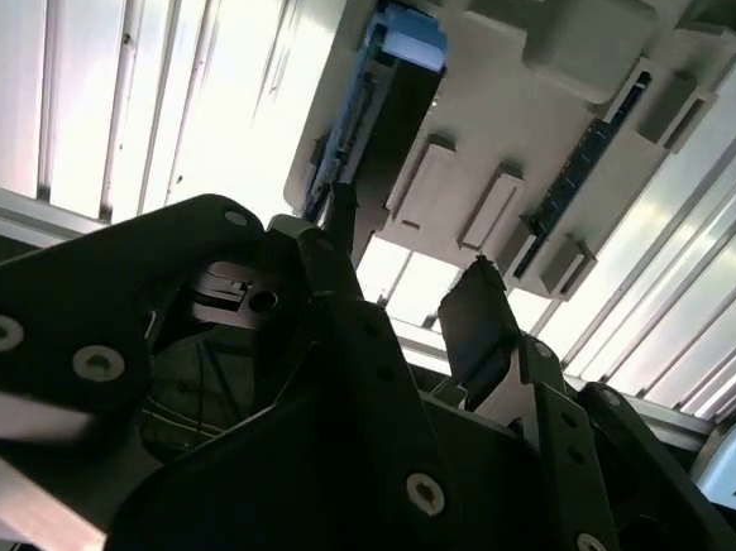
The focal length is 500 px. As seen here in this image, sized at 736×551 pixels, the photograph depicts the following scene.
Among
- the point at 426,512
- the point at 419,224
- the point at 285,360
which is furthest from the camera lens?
the point at 419,224

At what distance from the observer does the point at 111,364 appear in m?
0.063

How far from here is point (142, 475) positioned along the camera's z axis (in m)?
0.063

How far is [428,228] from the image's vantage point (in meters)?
0.331

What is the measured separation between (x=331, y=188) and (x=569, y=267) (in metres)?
0.227

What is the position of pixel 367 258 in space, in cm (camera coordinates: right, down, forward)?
(0.0, -1.2, 35.4)

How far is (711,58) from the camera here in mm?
277

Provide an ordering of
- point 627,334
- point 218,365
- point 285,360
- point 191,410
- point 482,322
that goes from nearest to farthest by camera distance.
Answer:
point 285,360 < point 482,322 < point 627,334 < point 218,365 < point 191,410

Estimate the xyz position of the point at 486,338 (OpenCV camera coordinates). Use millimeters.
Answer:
(31, 16, 130)

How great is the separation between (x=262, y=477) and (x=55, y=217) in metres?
0.342

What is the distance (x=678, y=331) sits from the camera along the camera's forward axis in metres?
0.383

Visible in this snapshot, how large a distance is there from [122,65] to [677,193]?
1.160 ft

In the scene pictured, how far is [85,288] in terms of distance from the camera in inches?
2.81

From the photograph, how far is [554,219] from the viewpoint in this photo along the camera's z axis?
30.1 cm

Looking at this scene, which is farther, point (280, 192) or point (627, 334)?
point (627, 334)

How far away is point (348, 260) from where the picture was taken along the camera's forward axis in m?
0.112

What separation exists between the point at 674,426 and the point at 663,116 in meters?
0.295

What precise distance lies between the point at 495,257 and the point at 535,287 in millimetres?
43

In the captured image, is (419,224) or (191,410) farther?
(191,410)

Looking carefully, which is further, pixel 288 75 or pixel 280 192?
pixel 280 192

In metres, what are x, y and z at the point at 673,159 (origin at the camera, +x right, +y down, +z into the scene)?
(0.193, -0.073, 0.313)

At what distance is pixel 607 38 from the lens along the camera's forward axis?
0.145m
